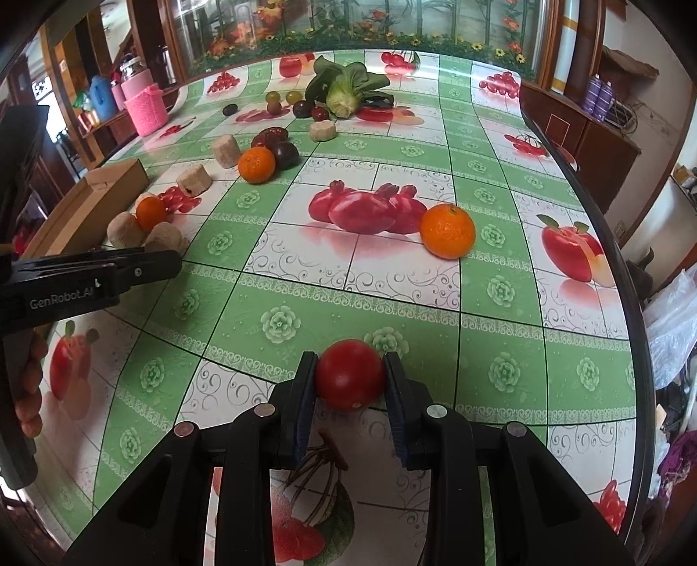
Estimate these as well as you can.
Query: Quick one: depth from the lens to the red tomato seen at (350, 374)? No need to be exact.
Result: roughly 10 cm
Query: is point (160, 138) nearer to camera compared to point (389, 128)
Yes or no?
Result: no
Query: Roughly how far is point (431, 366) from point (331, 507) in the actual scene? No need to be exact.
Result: roughly 8 cm
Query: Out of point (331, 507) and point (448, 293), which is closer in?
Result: point (331, 507)
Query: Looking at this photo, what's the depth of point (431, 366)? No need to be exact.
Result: roughly 13 cm
